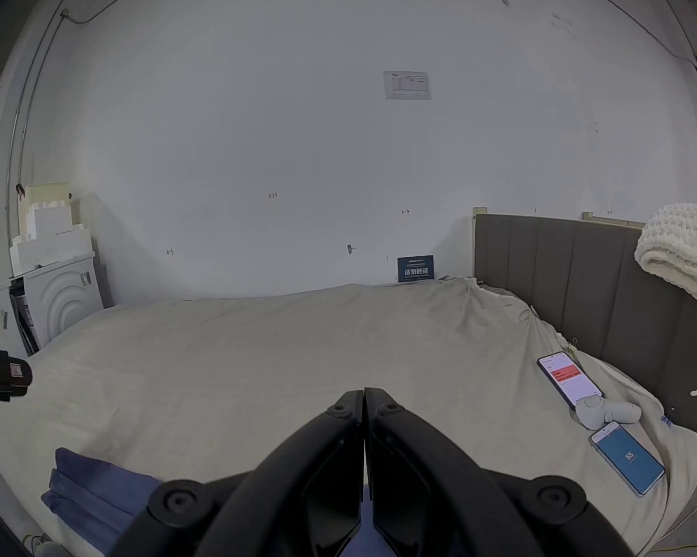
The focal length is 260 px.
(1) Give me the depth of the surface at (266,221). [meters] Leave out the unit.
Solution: 1.21
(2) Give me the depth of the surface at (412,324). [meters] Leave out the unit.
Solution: 0.75
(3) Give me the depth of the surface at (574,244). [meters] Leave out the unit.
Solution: 0.47
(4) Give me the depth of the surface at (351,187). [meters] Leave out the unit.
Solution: 1.16
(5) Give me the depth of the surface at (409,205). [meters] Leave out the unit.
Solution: 1.18
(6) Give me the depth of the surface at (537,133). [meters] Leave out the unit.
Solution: 1.05
